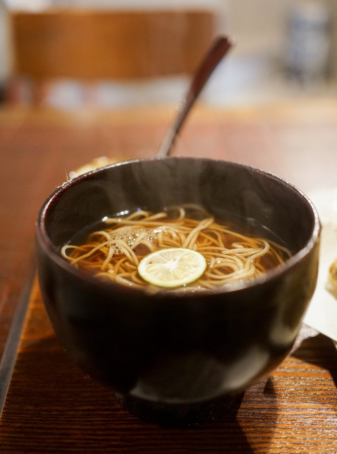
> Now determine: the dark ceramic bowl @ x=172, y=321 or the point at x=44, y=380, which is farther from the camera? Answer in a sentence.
The point at x=44, y=380 is further.
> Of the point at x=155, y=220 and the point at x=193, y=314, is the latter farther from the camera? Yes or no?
no
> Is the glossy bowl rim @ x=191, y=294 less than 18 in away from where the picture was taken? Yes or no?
yes
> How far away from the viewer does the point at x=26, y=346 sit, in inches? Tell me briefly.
17.5 in or so.
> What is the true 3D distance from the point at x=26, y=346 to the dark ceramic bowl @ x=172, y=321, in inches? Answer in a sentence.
It comes to 5.9 in.
